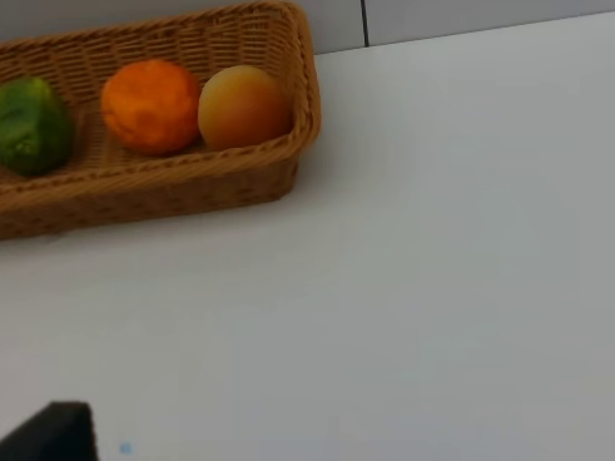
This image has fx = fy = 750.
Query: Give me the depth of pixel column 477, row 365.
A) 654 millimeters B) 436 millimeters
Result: B
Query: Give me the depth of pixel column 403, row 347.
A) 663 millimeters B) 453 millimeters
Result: B
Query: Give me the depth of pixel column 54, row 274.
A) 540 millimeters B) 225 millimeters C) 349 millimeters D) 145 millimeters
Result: A
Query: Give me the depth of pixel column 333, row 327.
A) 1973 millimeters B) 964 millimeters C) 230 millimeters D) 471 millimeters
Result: D
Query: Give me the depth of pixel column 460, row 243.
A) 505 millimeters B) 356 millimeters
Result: A
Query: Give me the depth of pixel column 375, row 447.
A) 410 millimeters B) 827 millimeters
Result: A
